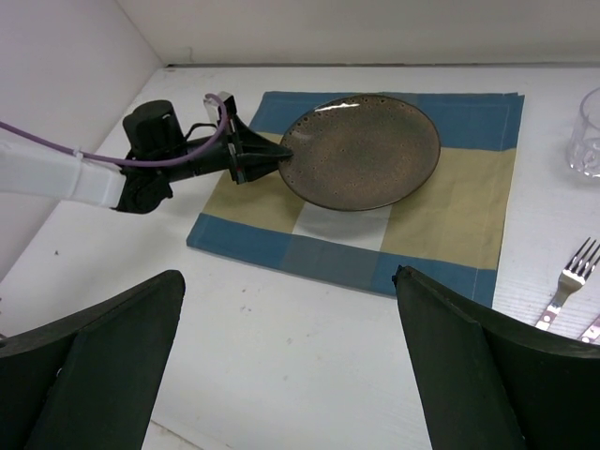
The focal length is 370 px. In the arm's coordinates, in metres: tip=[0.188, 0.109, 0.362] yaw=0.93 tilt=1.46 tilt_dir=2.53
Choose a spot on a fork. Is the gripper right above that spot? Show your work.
Fork: pixel (579, 267)
Where the gripper would land: (387, 401)
Error right in the image ≈ 0.240 m
Error up in the image ≈ 0.129 m
Image right, in the arm's axes = (cos(yaw), sin(yaw)) = (cos(0.93), sin(0.93)) = (0.598, 0.802)
Image up, in the arm's axes = (-sin(yaw), cos(yaw)) = (-0.802, 0.598)
Move = error right * image right + error up * image up = 0.240 * (0.598, 0.802) + 0.129 * (-0.802, 0.598) = (0.040, 0.270) m
Goal = tip + move = (0.188, 0.109) + (0.040, 0.270) = (0.228, 0.379) m
Distance to move = sqrt(0.040^2 + 0.270^2) = 0.273 m
Lined up (within 0.02 m)? 0.273 >= 0.02, so no
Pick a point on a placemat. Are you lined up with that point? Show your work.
Placemat: pixel (442, 232)
Where the gripper would land: (387, 401)
Error right in the image ≈ 0.102 m
Error up in the image ≈ 0.203 m
Image right, in the arm's axes = (cos(yaw), sin(yaw)) = (cos(0.93), sin(0.93)) = (0.598, 0.802)
Image up, in the arm's axes = (-sin(yaw), cos(yaw)) = (-0.802, 0.598)
Move = error right * image right + error up * image up = 0.102 * (0.598, 0.802) + 0.203 * (-0.802, 0.598) = (-0.102, 0.203) m
Goal = tip + move = (0.188, 0.109) + (-0.102, 0.203) = (0.086, 0.312) m
Distance to move = sqrt((-0.102)^2 + 0.203^2) = 0.227 m
Lined up (within 0.02 m)? 0.227 >= 0.02, so no
